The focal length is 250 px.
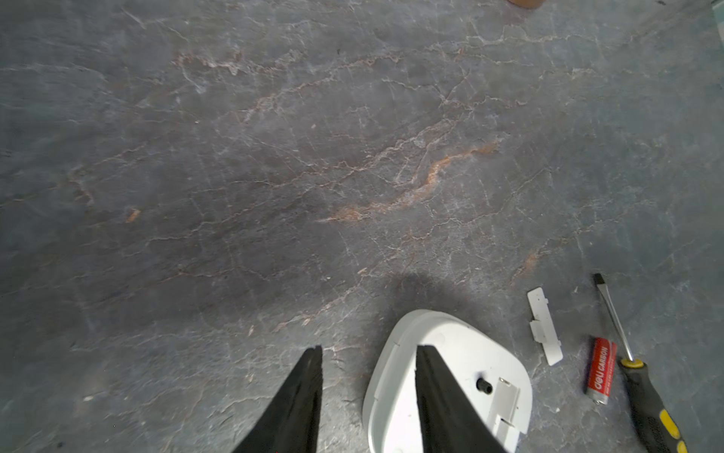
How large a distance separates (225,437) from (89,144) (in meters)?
0.173

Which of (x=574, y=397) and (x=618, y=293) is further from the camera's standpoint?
(x=618, y=293)

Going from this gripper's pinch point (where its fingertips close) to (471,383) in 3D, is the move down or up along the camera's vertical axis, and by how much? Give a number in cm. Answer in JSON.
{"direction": "down", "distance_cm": 4.0}

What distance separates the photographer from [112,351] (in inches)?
5.27

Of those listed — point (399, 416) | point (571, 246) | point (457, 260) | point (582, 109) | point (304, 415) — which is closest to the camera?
point (304, 415)

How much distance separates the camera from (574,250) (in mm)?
237

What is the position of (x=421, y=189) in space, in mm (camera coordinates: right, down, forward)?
(45, -23, 201)

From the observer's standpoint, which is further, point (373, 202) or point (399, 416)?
point (373, 202)

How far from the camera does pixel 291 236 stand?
0.167m

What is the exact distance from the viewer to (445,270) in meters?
0.196

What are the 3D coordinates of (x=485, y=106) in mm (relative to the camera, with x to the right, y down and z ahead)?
(112, -98, 233)

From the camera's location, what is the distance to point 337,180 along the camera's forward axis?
0.183 m

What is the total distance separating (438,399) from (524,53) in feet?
1.036

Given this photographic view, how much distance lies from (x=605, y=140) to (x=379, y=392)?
33.2 cm

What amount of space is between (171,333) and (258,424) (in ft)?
0.374

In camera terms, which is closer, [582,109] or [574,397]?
[574,397]

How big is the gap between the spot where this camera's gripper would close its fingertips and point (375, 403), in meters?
0.084

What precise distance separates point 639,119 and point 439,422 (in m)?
0.417

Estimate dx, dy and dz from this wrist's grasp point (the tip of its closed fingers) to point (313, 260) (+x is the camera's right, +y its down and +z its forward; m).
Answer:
(-0.034, -0.025, 0.074)

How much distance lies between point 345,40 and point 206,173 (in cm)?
14.3

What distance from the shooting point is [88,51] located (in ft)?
0.490

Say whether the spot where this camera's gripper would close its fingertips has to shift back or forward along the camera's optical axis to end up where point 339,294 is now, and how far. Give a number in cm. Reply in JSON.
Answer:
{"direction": "forward", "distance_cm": 7.6}

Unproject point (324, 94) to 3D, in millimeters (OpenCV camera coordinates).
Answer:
(-30, -88, 190)

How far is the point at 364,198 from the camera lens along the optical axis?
0.613ft

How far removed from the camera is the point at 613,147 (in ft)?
0.907

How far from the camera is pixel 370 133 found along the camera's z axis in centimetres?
19.6

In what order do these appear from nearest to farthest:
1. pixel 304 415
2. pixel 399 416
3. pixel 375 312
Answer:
pixel 304 415
pixel 399 416
pixel 375 312
